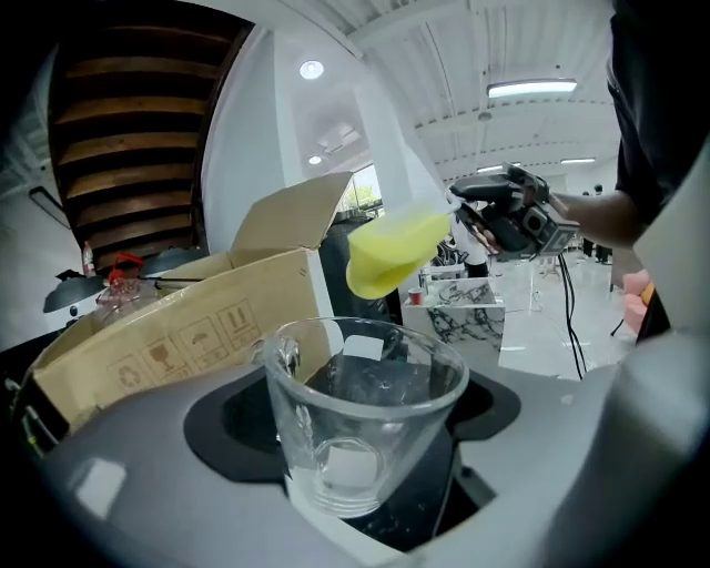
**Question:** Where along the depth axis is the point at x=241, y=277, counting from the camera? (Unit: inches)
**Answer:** Maybe 8.6 inches.

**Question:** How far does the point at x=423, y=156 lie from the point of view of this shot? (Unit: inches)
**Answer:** It's about 105.1 inches away.

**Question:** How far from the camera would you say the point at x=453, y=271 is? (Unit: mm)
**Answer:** Its depth is about 1417 millimetres.

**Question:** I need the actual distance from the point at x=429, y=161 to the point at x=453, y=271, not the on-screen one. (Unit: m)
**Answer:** 3.131 metres or so.

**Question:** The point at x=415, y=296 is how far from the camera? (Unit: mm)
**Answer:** Somewhere near 793 millimetres.

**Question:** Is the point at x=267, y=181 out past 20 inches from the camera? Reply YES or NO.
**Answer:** YES.

